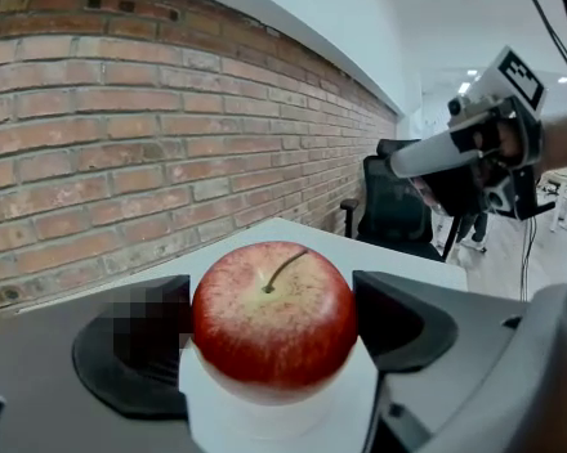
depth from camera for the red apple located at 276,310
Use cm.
6.5 cm.
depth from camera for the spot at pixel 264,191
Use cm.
64.5 cm.
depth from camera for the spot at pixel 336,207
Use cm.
114.9 cm.
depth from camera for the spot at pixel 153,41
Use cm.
25.2 cm.
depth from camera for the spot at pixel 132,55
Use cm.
23.7 cm.
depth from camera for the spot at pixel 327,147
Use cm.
90.9 cm.
